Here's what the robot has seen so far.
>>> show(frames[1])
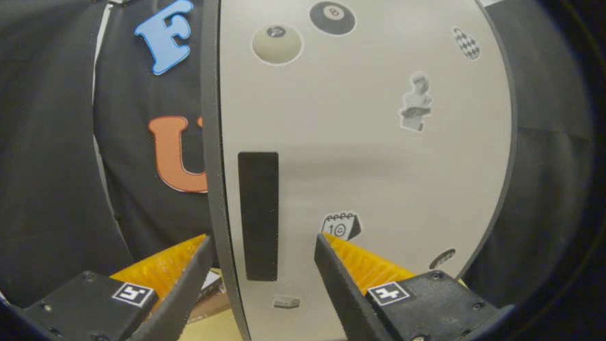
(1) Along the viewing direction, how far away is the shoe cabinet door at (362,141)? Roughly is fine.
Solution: 20 cm.
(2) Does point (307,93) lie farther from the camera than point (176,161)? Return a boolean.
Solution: False
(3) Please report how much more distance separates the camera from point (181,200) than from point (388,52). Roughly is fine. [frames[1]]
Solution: 55 cm.
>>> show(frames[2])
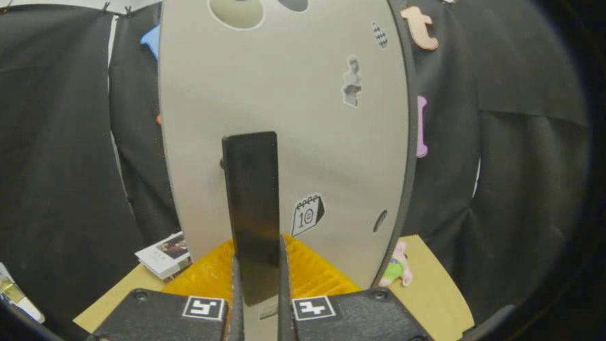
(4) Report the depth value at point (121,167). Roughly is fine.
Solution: 83 cm.
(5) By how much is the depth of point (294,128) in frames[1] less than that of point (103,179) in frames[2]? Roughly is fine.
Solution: 53 cm.
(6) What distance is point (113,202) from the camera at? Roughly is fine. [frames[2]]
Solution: 78 cm.
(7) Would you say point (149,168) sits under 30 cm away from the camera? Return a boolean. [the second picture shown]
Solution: False
